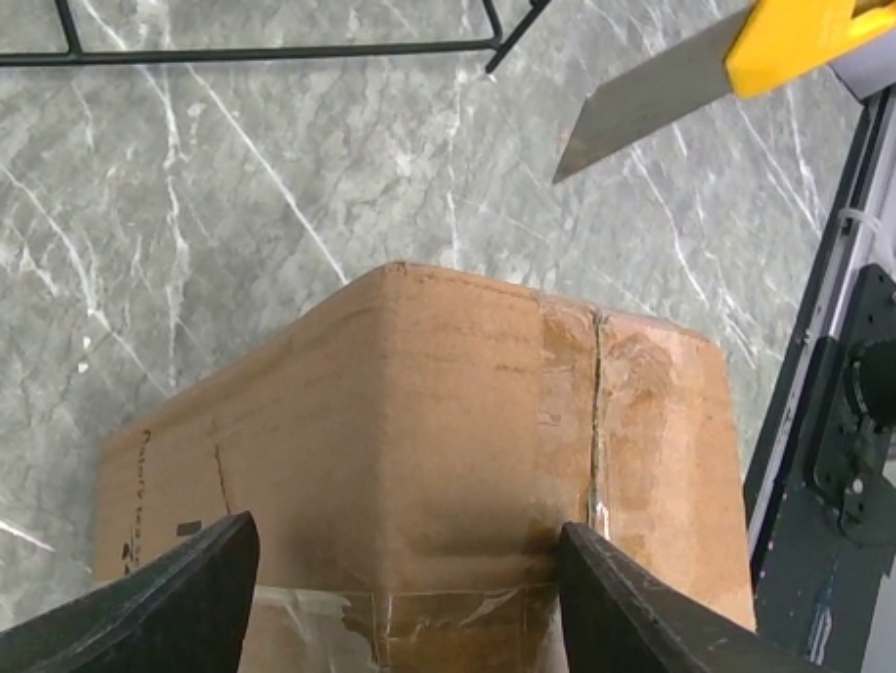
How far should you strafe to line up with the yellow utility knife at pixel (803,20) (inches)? Right 2.3 in
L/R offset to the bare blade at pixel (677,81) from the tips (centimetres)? Right 4.2 cm
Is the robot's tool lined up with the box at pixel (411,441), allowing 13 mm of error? No
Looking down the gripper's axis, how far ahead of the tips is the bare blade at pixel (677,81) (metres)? About 0.035 m
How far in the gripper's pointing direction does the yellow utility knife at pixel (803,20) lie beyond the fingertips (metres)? About 0.034 m
